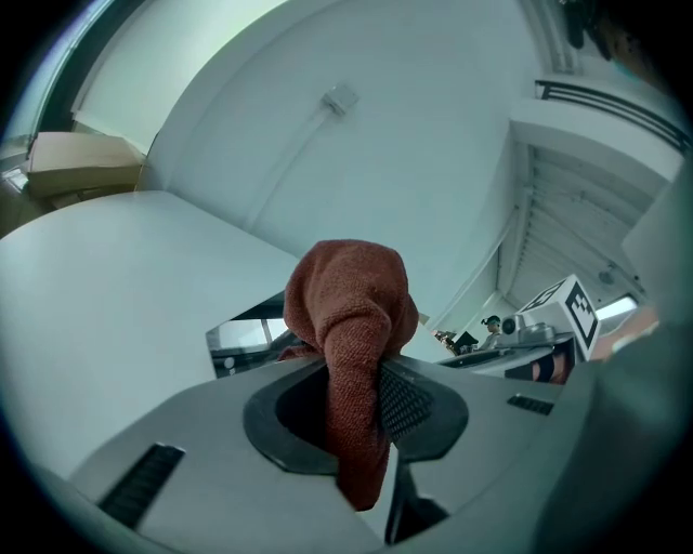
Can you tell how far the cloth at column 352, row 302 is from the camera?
Around 3.4 in.
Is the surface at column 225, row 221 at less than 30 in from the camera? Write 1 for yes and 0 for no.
1
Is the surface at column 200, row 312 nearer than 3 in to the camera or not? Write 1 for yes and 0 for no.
0
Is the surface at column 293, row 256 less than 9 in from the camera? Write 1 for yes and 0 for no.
0
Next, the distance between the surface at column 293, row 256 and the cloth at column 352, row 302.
Around 18.6 in.
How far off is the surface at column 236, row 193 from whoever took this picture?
Around 15.1 in.
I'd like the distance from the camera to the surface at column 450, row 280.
Around 52.6 in.
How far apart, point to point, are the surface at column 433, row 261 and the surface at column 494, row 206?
Around 35.4 in.
